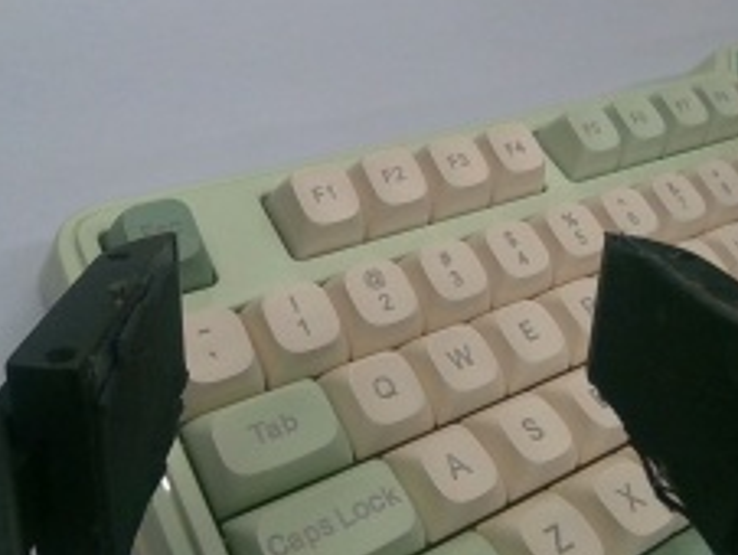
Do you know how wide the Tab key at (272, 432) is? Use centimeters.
1.6 centimeters

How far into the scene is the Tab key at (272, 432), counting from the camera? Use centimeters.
12.5 centimeters

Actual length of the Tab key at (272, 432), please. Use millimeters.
26 millimeters

